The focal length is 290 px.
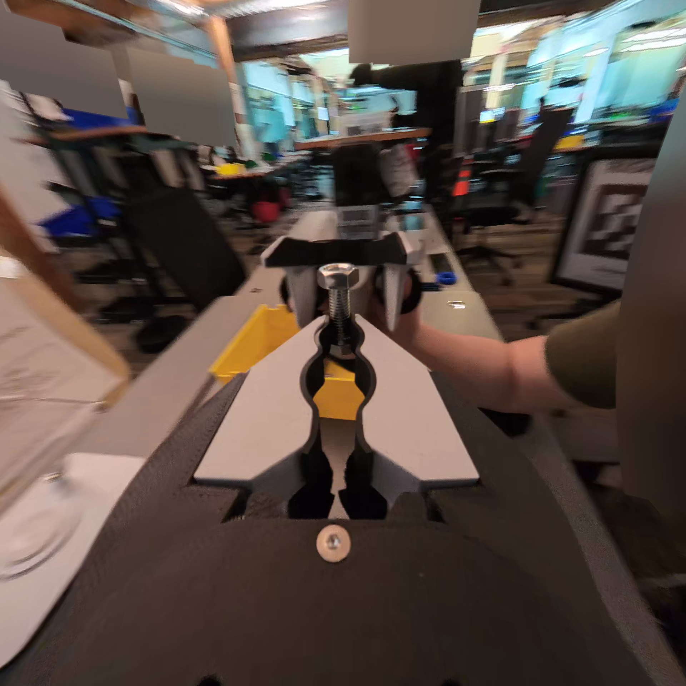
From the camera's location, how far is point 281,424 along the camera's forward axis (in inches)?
3.04

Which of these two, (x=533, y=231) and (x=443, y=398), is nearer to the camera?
(x=443, y=398)

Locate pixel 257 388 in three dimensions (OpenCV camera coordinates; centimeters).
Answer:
(-2.6, 1.4, 8.9)

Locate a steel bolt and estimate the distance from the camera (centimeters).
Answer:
(338,308), 13.2 centimeters

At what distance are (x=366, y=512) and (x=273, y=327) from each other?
400 millimetres

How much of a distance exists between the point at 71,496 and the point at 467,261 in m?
2.599

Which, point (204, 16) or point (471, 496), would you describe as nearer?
point (471, 496)

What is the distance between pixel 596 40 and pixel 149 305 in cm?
740.1

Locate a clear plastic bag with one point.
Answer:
[44,371]

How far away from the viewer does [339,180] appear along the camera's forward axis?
24.9 cm

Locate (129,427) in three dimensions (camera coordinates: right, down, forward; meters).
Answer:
(-0.370, 0.147, 0.499)

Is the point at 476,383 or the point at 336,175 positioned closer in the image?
the point at 336,175

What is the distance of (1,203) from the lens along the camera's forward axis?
2.010 m

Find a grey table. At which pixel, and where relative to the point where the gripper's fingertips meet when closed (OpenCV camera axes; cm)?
(178, 378), offset (-33.8, 8.8, 44.0)

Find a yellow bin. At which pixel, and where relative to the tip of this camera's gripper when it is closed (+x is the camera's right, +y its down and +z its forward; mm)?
[260,341], offset (-166, 11, 426)

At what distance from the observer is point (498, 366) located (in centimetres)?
40.0

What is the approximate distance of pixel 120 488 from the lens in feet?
1.328

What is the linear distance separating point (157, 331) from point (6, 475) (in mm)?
2019

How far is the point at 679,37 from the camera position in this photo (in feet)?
13.457

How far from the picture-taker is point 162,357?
662mm

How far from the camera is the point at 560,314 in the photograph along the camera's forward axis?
164.2 cm

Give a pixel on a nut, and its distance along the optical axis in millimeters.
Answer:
(339, 350), 140 millimeters
